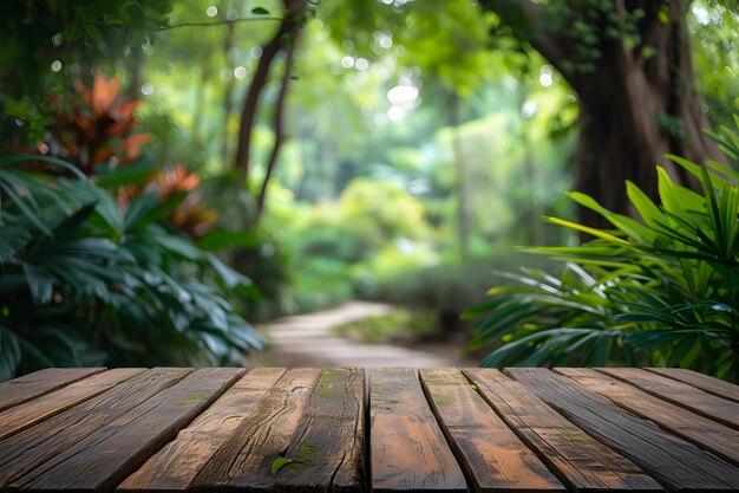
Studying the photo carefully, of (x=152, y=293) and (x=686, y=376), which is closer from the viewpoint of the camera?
(x=686, y=376)

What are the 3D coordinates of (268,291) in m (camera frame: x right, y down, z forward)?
(-1.19, 0.53, 8.20)

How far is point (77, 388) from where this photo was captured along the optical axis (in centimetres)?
146

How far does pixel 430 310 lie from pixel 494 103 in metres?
16.2

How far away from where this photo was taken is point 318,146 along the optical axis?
28.5 meters

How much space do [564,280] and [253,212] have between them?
4.97m

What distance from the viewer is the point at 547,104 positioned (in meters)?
13.8

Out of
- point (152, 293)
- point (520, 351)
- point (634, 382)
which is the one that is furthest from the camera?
point (152, 293)

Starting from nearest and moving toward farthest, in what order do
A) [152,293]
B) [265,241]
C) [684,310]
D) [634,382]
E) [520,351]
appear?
[634,382], [684,310], [520,351], [152,293], [265,241]

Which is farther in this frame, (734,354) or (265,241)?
(265,241)

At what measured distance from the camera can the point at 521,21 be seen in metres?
3.72

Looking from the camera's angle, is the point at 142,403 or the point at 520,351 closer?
the point at 142,403

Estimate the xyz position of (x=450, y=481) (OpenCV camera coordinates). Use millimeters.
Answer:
(95, 277, 820)

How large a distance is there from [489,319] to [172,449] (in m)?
1.77

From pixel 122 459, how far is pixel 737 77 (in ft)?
12.1

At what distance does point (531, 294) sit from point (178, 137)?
18.8 feet

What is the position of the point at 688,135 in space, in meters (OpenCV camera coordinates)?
(1.68, -0.58, 3.66)

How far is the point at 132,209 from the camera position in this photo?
3182 millimetres

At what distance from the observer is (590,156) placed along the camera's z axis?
13.0 feet

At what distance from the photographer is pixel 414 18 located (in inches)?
252

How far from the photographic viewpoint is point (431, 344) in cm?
774

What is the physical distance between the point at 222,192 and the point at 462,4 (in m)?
2.96

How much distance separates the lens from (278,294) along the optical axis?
8.30 metres
